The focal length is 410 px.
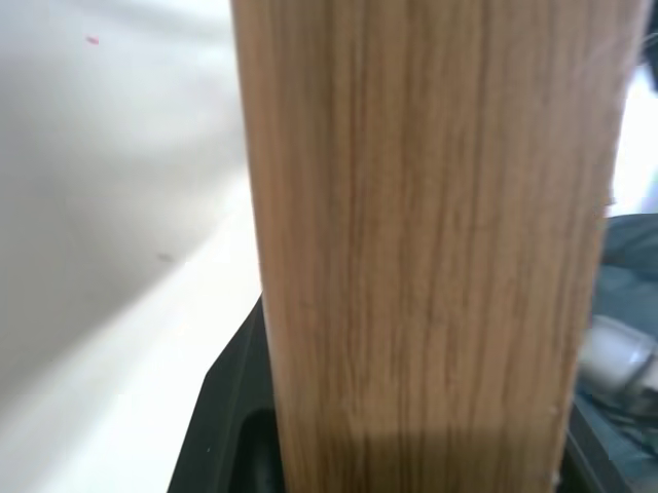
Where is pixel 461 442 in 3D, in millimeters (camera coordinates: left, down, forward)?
(-19, 28, 58)

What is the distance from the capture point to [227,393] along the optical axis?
2.56 inches

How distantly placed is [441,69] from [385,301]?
0.029 metres

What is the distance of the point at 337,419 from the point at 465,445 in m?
0.019

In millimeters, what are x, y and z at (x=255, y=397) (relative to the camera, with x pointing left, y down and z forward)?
(11, 23, 63)

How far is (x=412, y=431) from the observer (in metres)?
0.057

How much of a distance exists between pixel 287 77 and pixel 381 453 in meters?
0.052

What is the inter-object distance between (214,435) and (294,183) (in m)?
0.039

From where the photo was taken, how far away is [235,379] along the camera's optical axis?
0.219ft

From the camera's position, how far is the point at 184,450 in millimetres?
59

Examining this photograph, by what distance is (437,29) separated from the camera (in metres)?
0.045

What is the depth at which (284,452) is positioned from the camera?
60 mm

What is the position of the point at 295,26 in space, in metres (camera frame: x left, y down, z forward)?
(0.004, -0.025, 0.045)

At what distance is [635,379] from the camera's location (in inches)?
12.50

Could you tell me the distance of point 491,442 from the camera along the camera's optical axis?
58 mm

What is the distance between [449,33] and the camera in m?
0.045
